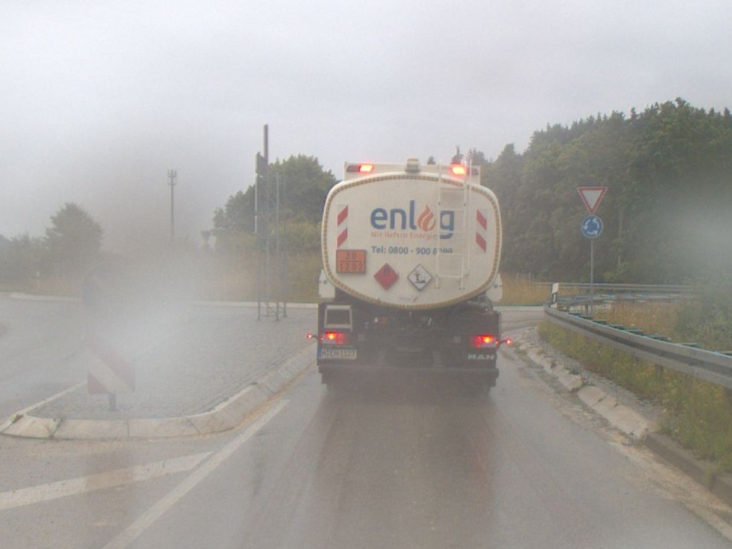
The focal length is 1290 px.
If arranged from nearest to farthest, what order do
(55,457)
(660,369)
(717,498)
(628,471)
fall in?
1. (717,498)
2. (628,471)
3. (55,457)
4. (660,369)

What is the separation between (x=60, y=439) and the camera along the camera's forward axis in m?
13.4

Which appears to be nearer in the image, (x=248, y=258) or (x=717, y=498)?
(x=717, y=498)

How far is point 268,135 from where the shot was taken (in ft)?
55.3

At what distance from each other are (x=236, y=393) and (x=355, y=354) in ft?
10.4

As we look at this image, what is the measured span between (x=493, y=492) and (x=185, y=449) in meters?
4.65

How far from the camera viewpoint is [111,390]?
45.7ft

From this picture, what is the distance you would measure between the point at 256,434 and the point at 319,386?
3.05 meters

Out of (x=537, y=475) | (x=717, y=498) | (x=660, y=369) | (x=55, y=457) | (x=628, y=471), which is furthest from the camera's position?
(x=660, y=369)

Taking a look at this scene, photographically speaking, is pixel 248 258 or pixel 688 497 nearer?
pixel 688 497

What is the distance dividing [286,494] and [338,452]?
840mm

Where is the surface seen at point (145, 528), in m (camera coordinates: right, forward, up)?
(-2.33, 13.61, -2.56)

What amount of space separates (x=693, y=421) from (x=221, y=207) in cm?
536

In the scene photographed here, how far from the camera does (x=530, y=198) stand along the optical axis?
55.0ft

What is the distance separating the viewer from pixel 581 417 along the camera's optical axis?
16.2 meters

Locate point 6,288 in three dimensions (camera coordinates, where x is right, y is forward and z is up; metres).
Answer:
(-3.76, 13.53, -0.13)

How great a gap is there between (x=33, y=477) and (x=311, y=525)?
13.9 ft

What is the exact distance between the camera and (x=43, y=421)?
530 inches

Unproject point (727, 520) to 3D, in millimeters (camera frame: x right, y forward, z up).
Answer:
(2523, 8909, -1638)

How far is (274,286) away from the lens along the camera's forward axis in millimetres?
14013

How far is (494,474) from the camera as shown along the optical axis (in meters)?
16.5

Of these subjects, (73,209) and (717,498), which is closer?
(717,498)

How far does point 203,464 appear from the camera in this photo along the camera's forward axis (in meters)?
13.8
